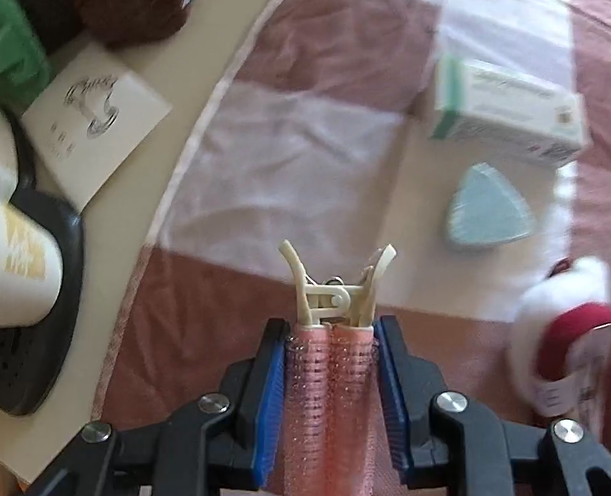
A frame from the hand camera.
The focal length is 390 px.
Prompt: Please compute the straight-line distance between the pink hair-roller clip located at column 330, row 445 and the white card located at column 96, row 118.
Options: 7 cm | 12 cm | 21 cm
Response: 21 cm

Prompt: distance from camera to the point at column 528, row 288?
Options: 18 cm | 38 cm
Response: 18 cm

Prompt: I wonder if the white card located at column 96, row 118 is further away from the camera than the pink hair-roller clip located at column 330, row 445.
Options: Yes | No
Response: Yes

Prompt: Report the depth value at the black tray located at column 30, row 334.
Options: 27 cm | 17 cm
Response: 17 cm

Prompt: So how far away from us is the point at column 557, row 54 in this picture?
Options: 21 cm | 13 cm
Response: 21 cm

